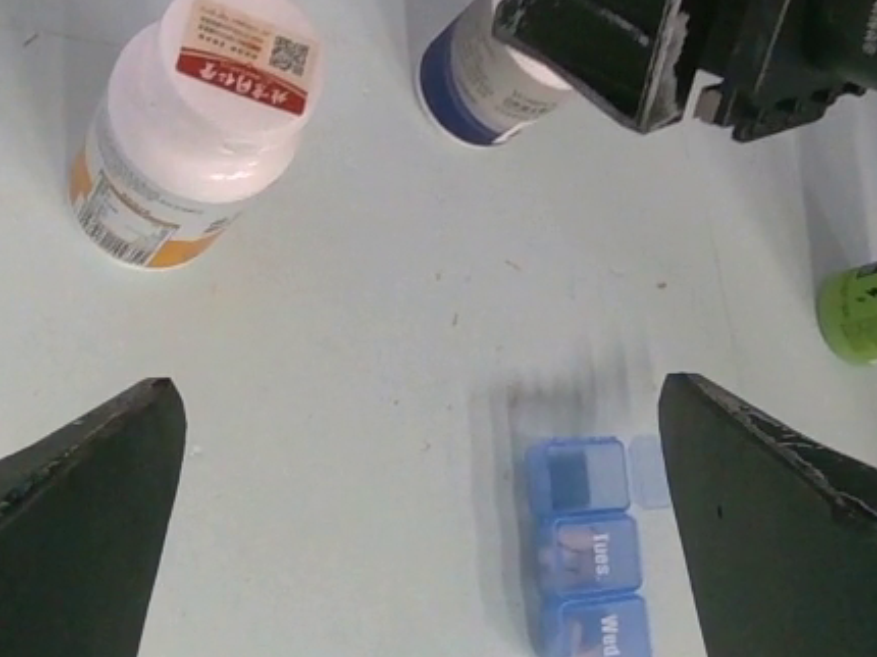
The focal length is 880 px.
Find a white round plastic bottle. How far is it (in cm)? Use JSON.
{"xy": [215, 80], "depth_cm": 19.6}
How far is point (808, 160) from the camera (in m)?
0.47
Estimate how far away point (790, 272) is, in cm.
44.1
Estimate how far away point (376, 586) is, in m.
0.30
